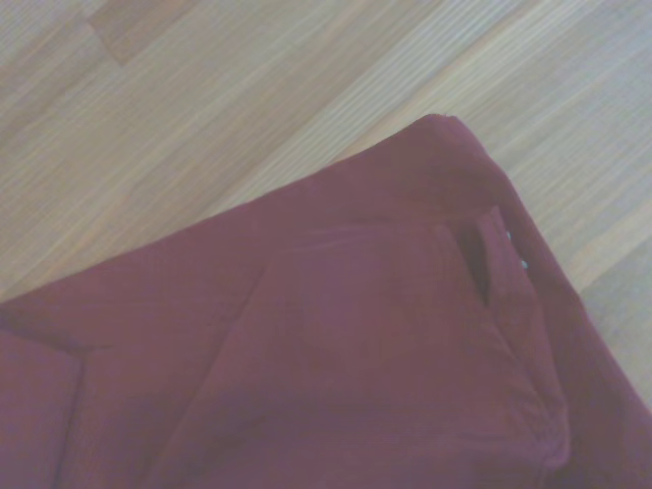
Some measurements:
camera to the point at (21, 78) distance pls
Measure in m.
Measured from the camera, the point at (21, 78) is 0.286 meters away.
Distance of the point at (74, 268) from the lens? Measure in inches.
The z-distance from the camera to the point at (74, 268) is 10.3 inches.
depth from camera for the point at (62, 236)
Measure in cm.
The camera is separated from the point at (62, 236) by 26.4 centimeters.
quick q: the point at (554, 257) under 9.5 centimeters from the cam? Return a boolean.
False
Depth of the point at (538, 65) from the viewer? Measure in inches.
The range from the camera to the point at (538, 65) is 9.3 inches.
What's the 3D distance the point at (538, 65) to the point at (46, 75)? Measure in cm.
The vector from the point at (538, 65) to the point at (46, 75) has a length of 21.0 centimeters.
